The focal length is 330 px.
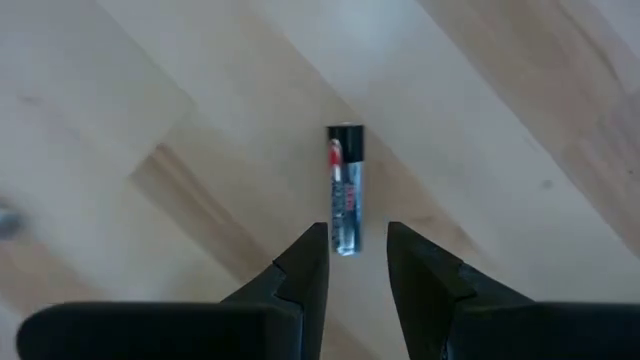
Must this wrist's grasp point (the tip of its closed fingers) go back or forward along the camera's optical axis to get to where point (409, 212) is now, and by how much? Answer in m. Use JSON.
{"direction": "forward", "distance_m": 0.023}

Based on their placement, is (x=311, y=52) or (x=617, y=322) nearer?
(x=617, y=322)

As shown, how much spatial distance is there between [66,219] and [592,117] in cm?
22.0

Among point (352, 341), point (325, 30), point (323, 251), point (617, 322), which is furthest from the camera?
point (352, 341)

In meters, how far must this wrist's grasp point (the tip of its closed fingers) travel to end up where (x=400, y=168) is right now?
0.037

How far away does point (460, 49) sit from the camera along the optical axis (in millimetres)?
119

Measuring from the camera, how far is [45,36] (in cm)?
12.6

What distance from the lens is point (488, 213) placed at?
0.428ft

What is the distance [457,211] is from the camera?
5.15 inches

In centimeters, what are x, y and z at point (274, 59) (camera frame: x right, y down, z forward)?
(-1.9, -4.8, 12.3)

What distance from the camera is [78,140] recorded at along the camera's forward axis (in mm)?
134

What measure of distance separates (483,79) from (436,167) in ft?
0.121

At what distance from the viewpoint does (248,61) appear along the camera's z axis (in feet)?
0.407

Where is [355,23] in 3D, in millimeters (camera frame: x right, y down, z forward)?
(11, -60, 119)

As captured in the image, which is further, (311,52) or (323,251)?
(311,52)

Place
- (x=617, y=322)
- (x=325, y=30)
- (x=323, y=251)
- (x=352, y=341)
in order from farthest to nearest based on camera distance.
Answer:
(x=352, y=341) → (x=325, y=30) → (x=323, y=251) → (x=617, y=322)

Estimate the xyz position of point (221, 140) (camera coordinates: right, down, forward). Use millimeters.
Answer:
(-42, -18, 131)

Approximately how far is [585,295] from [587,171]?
2.09 inches

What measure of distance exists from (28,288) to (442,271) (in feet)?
0.601

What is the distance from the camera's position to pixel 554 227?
0.130 metres

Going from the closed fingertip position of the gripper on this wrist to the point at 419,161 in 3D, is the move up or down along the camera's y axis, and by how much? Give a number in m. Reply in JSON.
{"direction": "up", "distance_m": 0.027}

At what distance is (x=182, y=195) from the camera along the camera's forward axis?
13.6cm

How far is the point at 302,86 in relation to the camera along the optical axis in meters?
0.125

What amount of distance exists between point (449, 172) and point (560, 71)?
0.054 metres

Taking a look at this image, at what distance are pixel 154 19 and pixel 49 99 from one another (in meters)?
0.056

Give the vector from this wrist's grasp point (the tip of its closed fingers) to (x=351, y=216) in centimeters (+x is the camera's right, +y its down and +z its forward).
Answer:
(0.0, -0.6, 1.6)

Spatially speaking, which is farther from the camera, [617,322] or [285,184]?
[285,184]
